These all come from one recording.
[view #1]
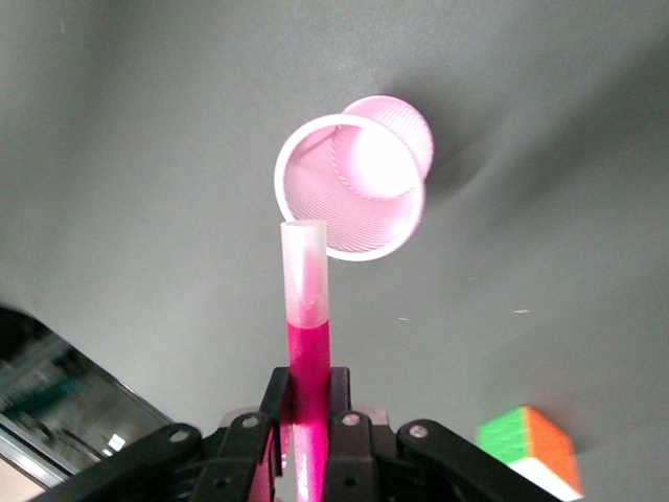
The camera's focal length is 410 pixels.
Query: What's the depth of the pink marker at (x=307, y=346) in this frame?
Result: It's about 5.6 in away.
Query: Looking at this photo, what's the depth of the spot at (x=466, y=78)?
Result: It's about 10.8 in away.
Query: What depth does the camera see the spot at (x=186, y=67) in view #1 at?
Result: Its depth is about 13.0 in.
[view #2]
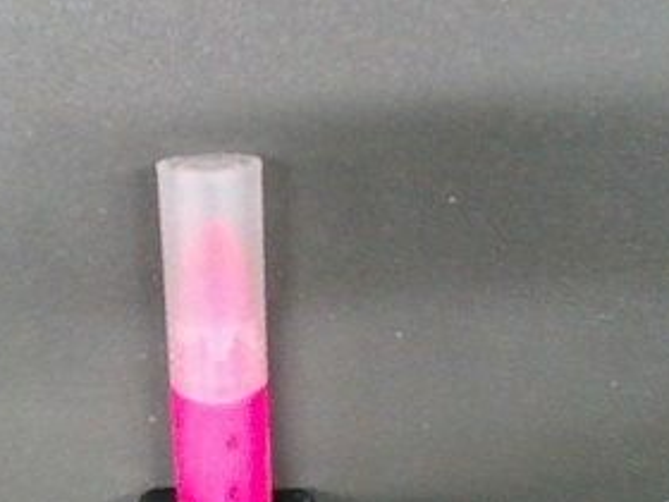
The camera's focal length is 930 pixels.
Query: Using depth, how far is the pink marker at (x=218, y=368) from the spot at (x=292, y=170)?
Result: Estimated: 1.3 in.
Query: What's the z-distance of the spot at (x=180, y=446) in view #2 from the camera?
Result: Roughly 5.7 in from the viewpoint.
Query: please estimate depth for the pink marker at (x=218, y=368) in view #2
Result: The pink marker at (x=218, y=368) in view #2 sits about 5.5 in away.
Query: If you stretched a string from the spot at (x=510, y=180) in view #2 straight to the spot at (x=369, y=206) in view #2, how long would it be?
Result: Somewhere around 0.9 in.
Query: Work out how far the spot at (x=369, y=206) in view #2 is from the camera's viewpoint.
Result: Approximately 5.7 in.
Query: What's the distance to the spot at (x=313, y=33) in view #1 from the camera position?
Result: 11.4 in.
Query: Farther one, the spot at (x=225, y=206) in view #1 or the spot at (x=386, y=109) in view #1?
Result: The spot at (x=225, y=206) in view #1, by depth.
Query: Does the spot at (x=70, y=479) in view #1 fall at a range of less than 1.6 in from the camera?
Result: Nope.
